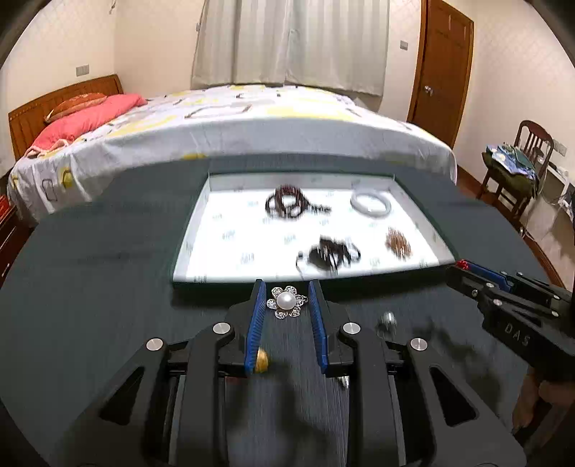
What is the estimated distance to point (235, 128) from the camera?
1.680ft

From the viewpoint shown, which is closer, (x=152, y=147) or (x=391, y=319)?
(x=391, y=319)

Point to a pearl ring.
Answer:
(389,320)

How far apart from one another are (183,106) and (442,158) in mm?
1067

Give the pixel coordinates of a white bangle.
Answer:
(370, 205)

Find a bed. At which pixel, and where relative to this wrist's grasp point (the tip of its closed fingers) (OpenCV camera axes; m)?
(234, 122), offset (-0.137, -0.315, 0.378)

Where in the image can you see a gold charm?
(261,359)

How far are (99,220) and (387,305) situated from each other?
0.443 metres

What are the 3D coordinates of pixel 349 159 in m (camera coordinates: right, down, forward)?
(0.155, -0.183, 0.526)

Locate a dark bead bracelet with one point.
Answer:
(288,207)

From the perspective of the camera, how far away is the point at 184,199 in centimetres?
33.4

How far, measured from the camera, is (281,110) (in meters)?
0.589

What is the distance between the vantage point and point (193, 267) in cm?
22.9

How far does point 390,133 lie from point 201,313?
621 mm

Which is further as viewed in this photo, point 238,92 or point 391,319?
point 238,92

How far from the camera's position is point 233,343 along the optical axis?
7.1cm

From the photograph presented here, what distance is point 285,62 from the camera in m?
1.410

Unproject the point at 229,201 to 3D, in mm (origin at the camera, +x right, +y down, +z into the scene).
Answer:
(-89, -46, 328)

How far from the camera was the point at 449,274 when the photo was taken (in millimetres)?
147

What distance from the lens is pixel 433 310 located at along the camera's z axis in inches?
7.77

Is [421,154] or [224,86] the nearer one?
[421,154]

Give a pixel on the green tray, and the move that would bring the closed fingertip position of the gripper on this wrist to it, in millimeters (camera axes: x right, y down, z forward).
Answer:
(187, 244), offset (-114, -20, 105)

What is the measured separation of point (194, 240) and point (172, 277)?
9.0cm
